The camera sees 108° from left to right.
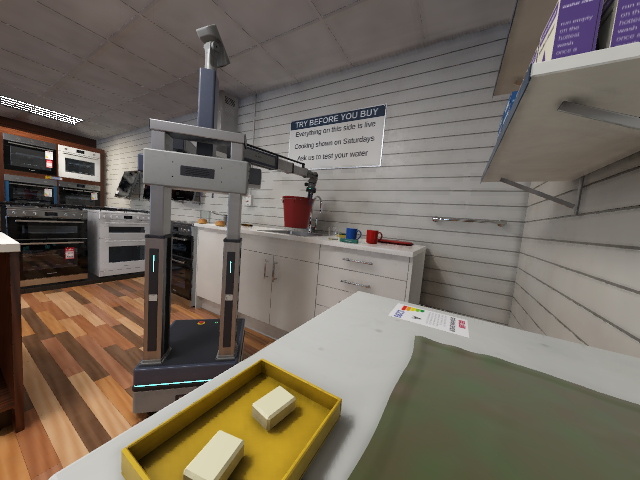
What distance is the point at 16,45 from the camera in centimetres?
217.2

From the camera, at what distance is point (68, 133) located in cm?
489.2

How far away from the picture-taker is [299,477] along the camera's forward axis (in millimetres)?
171

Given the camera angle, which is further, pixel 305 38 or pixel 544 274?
pixel 305 38

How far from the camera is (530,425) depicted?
0.237m

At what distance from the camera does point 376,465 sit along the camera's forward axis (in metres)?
0.184

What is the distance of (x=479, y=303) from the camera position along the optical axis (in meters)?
1.650

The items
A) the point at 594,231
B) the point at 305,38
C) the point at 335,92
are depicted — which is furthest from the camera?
the point at 335,92

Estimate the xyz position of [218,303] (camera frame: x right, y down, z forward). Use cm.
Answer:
(-98.8, 61.8, 224.9)

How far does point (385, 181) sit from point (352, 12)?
45.56 inches

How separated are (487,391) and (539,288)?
118.3 cm

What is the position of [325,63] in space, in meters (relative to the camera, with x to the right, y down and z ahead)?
(0.049, -1.581, 2.070)

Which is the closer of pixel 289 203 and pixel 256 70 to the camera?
pixel 289 203

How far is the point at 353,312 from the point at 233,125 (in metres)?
3.009

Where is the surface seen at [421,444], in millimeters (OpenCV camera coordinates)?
(91, 182, 206)

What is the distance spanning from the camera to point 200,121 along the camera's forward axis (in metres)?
1.211

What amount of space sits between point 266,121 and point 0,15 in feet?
6.944

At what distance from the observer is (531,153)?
2.136 feet

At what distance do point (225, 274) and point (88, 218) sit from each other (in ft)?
10.799

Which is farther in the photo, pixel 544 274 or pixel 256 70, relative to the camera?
pixel 256 70

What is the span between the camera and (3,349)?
44.40 inches

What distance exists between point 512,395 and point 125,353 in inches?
85.87

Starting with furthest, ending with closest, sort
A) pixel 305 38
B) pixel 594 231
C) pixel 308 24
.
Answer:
pixel 305 38, pixel 308 24, pixel 594 231
